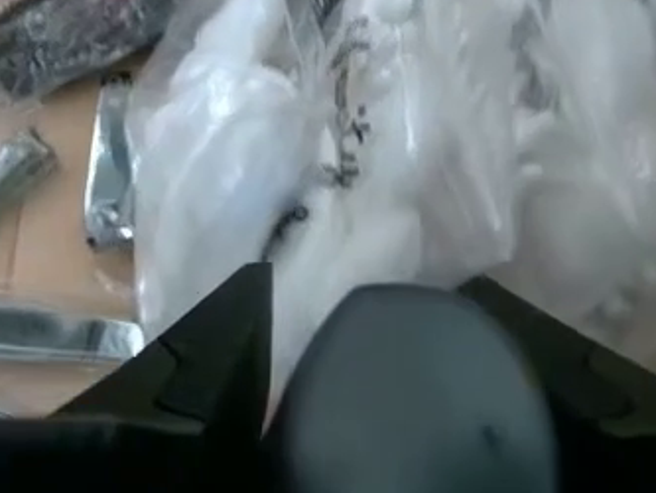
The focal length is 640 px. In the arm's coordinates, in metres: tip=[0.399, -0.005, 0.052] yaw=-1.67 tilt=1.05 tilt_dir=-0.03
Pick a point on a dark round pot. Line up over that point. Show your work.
Dark round pot: at (402, 411)
Where the gripper would land: (371, 412)
Error right in the picture: about 0.004 m
Error up in the picture: about -0.033 m
Picture right, in the arm's axes = (cos(yaw), sin(yaw)) = (cos(-1.67), sin(-1.67)) = (-0.099, -0.995)
Picture up, in the arm's axes = (-sin(yaw), cos(yaw)) = (0.995, -0.099)
Move = error right * picture right + error up * picture up = 0.004 * (-0.099, -0.995) + (-0.033) * (0.995, -0.099) = (-0.033, -0.001) m
New position = tip + move = (0.399, -0.005) + (-0.033, -0.001) = (0.366, -0.006) m
Length of the move = sqrt((-0.033)^2 + (-0.001)^2) = 0.033 m
Lined up to begin with (within 0.02 m)? 0.033 >= 0.02, so no
